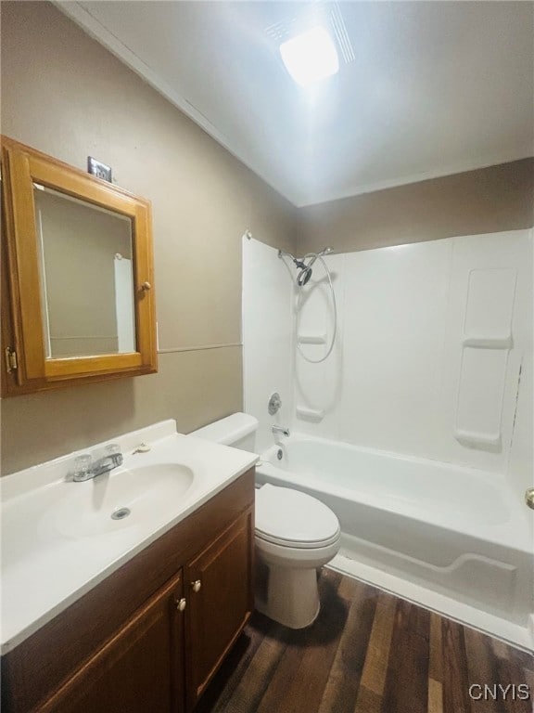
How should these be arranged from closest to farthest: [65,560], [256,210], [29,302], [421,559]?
[65,560] < [29,302] < [421,559] < [256,210]

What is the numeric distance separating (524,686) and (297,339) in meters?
2.11

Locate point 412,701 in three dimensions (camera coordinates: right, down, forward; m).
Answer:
(0.52, 1.24, 1.03)

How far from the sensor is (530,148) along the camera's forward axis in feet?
5.34

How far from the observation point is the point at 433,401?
2.02 metres

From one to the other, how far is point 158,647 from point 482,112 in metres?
2.44

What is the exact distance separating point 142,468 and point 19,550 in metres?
0.40

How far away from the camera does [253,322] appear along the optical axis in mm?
1947

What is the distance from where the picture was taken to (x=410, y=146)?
1.63 meters

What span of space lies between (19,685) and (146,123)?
167 cm

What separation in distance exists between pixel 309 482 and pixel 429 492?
948 millimetres

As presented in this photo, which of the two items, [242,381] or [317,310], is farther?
[317,310]

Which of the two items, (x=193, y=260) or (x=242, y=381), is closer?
(x=193, y=260)

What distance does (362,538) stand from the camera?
158 centimetres

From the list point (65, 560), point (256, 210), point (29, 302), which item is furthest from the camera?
point (256, 210)

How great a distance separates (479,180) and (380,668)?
2579 millimetres

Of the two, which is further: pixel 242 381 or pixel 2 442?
pixel 242 381

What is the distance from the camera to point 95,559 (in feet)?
2.03

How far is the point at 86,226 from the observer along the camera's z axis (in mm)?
984

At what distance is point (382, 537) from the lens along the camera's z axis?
1.52m

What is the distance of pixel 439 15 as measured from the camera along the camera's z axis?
0.95 m

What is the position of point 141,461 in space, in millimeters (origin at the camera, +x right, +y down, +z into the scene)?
(-477, 400, 1089)

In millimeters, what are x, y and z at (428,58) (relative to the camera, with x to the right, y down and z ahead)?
(624, -1146, 1105)
